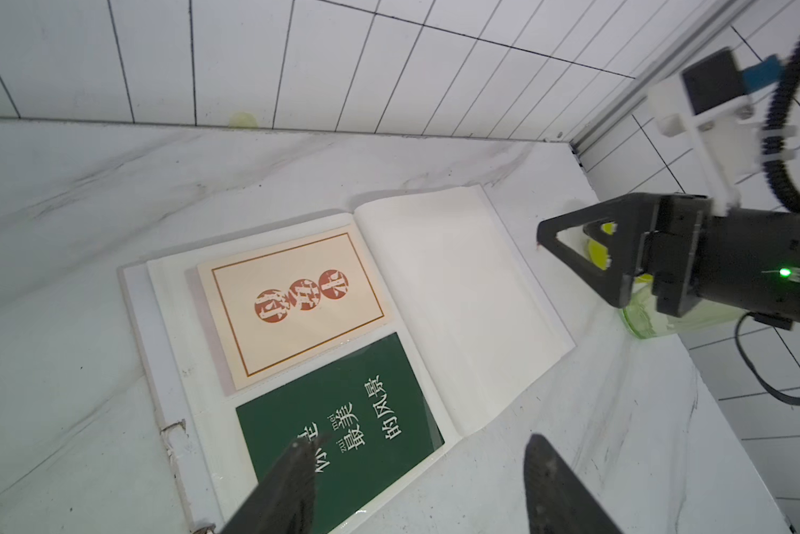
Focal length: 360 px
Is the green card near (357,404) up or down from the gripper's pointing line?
down
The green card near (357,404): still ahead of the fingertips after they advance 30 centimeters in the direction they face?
no
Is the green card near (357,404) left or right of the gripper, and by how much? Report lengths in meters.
left 0.041 meters
